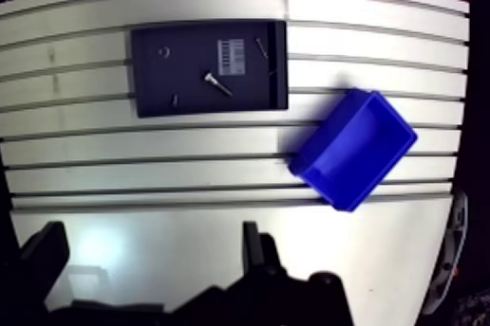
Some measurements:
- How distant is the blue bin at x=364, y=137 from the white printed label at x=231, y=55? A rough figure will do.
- around 0.24m
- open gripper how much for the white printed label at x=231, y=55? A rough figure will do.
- around 0.04m
